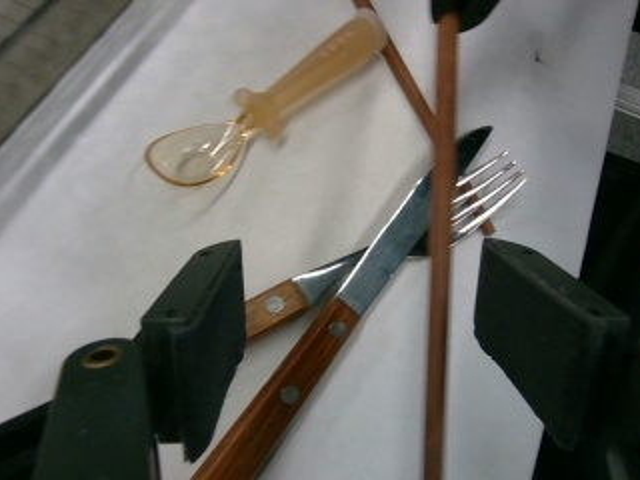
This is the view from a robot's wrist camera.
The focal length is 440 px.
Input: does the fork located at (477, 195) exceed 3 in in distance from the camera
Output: yes
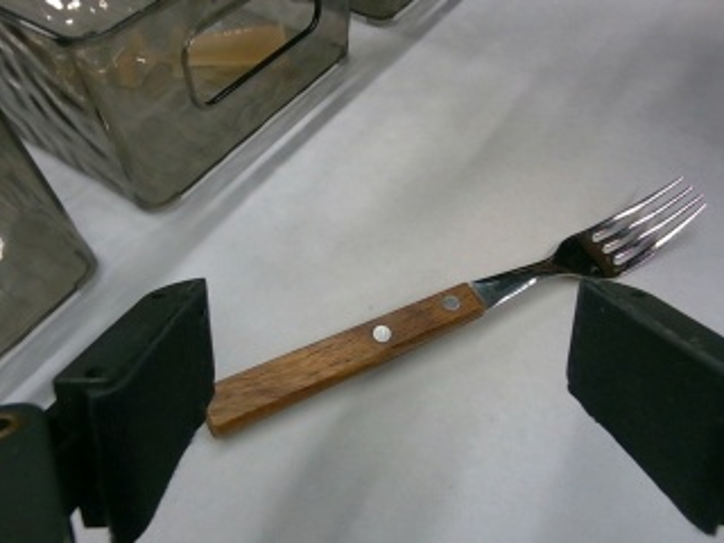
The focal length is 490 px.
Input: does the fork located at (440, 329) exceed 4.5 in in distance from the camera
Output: yes
